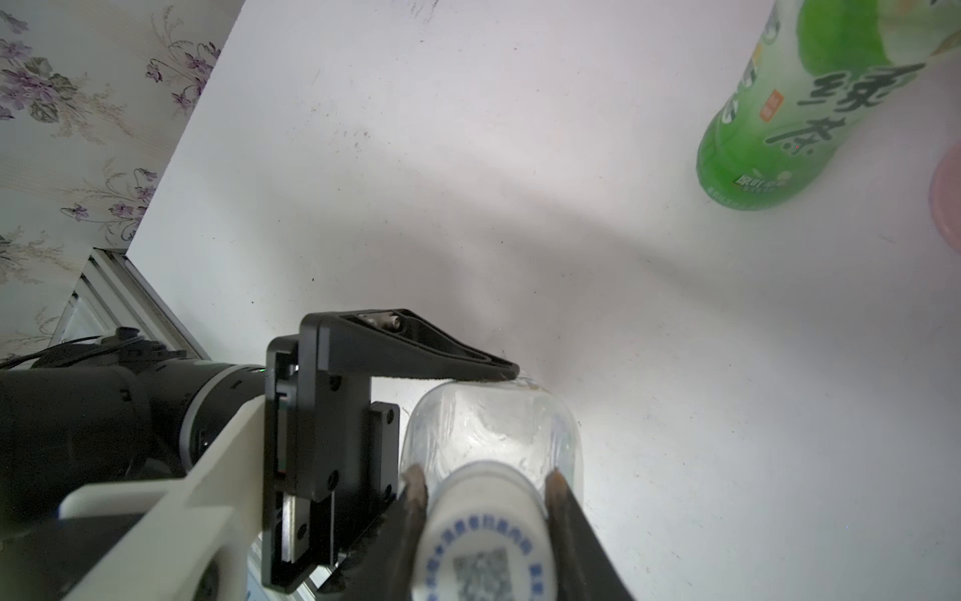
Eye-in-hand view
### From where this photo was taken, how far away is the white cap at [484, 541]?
67 mm

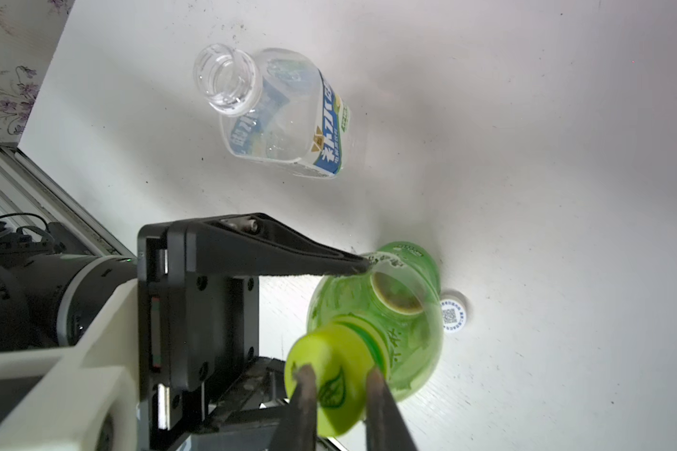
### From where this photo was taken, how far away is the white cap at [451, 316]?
293 mm

